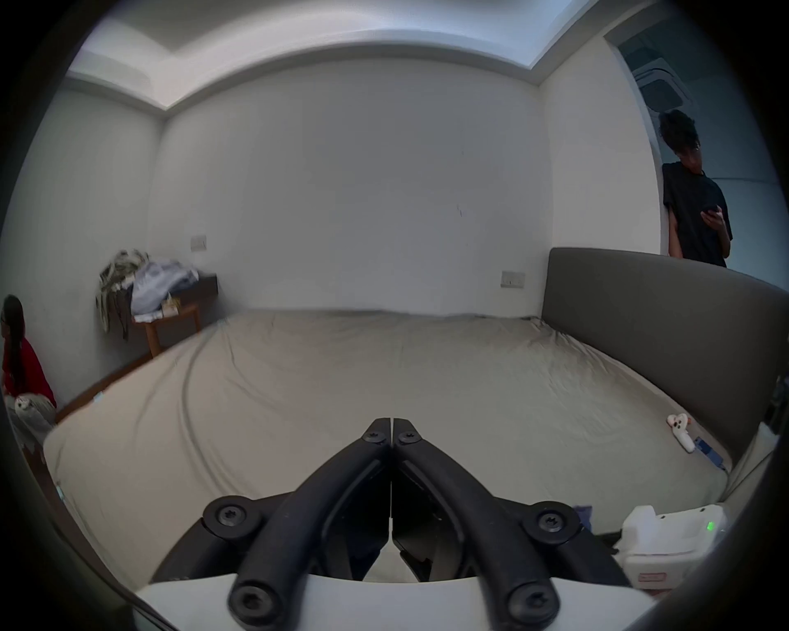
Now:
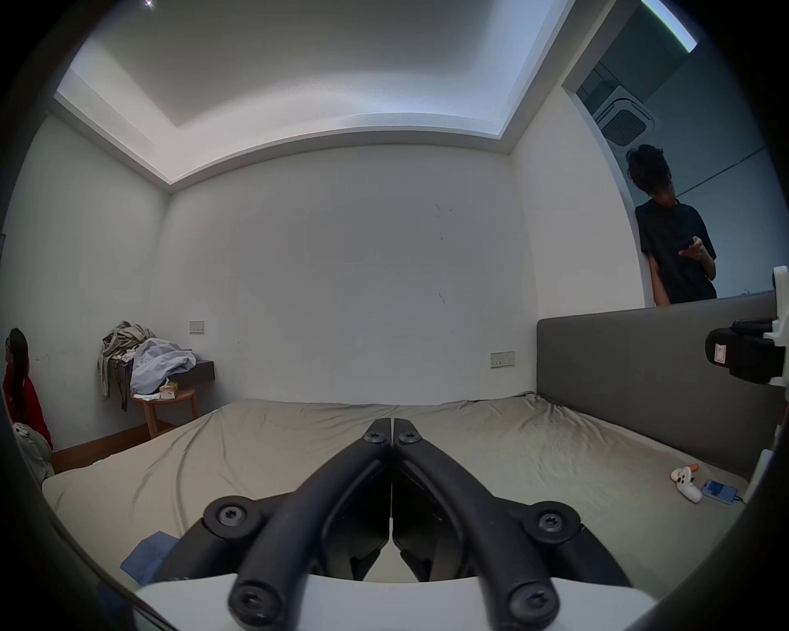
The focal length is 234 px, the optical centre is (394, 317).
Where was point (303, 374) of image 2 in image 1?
[311, 280]
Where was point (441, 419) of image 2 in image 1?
[451, 328]
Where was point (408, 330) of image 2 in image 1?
[422, 238]
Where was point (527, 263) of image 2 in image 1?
[546, 191]
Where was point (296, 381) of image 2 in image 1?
[303, 289]
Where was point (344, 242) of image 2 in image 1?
[359, 147]
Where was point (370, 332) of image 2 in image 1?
[382, 238]
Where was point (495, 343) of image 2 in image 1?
[507, 262]
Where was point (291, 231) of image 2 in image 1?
[302, 137]
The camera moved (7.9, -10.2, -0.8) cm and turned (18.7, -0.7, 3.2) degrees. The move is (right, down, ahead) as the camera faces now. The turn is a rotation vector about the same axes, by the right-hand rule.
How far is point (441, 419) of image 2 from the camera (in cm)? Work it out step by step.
Match in image 1: (451, 328)
Lens distortion: too large to triangulate
Depth by eye ≈ 109.8 cm
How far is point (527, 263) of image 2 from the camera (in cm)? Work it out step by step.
Match in image 1: (546, 191)
Lens distortion: too large to triangulate
Depth by eye ≈ 140.0 cm
